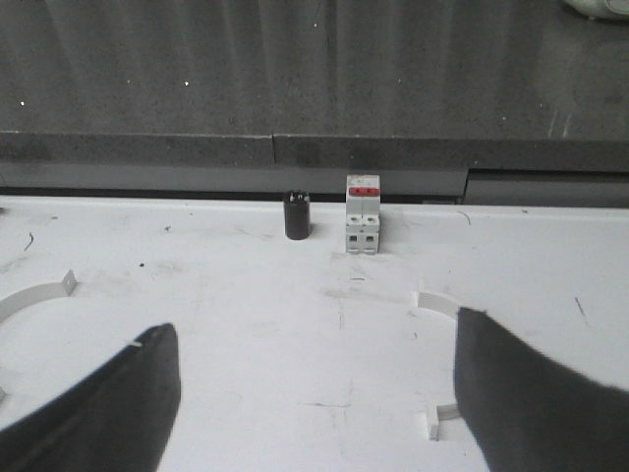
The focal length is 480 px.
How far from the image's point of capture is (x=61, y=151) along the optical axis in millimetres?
586

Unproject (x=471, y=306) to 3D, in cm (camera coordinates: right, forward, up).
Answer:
(15.3, 46.6, -7.8)

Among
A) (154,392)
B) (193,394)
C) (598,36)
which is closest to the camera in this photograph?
(154,392)

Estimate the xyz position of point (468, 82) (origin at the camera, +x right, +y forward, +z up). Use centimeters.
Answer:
(20.9, 64.7, 18.9)

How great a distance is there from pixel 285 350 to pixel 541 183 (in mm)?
361

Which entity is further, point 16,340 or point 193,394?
point 16,340

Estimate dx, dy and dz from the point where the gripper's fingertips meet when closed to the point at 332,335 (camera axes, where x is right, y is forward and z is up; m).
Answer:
(0.017, 0.328, -0.070)

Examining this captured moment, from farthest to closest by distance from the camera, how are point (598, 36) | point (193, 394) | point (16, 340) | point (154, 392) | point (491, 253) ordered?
point (598, 36), point (491, 253), point (16, 340), point (193, 394), point (154, 392)

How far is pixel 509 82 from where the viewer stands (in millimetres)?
640

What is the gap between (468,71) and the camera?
2.216 feet

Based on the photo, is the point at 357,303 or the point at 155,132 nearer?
the point at 357,303

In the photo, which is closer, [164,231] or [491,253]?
[491,253]

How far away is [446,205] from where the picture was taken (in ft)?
1.947

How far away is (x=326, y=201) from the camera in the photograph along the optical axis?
61.4 cm

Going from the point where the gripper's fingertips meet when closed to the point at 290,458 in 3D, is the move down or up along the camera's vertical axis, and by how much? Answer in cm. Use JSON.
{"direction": "down", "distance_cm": 14.0}

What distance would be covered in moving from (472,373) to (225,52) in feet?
2.442

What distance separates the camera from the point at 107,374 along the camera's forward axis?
0.089 meters

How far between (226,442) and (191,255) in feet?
0.729

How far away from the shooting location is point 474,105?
23.22 inches

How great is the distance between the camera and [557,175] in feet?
1.855

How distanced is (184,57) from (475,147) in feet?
1.533

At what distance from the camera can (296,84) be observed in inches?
25.92

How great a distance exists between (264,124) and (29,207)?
318 millimetres

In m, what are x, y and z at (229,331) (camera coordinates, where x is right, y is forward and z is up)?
(-0.076, 0.451, -0.100)

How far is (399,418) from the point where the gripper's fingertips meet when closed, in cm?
29.6

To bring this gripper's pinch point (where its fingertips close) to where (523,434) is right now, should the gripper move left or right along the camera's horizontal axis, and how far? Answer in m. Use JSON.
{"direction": "right", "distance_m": 0.034}

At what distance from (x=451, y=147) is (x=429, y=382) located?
0.258 m
